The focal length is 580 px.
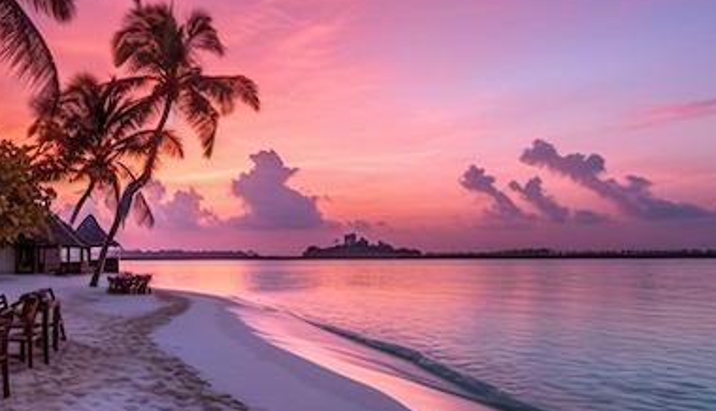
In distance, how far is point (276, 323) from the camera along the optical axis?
16.7 metres

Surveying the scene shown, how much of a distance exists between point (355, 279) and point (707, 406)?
47.7m

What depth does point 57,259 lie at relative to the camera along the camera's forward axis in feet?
115

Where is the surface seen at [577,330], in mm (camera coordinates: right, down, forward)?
(6224, 3632, 17952)

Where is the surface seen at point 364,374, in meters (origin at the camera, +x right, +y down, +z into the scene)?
(0.07, 2.75, 9.62)

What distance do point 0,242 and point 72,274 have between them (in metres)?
11.8

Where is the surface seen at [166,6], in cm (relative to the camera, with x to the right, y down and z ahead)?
(-708, -733, 2068)

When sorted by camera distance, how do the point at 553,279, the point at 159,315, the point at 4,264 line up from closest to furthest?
1. the point at 159,315
2. the point at 4,264
3. the point at 553,279

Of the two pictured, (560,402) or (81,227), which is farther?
(81,227)

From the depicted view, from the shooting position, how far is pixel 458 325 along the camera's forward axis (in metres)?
18.6

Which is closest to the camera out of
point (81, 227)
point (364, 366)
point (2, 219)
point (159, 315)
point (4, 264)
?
point (364, 366)

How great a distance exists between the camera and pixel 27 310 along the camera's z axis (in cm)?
621

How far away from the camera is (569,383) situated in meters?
10.6

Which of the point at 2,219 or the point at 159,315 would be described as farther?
the point at 2,219

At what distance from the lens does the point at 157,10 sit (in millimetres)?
20588

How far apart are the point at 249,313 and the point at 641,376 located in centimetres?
1106

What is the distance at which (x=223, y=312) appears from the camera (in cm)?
1755

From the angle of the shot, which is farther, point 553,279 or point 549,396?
point 553,279

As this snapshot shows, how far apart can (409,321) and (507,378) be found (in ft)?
29.0

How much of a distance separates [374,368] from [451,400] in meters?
2.14

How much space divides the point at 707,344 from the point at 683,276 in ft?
190

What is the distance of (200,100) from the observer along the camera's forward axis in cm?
2093

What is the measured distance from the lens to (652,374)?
38.8 feet
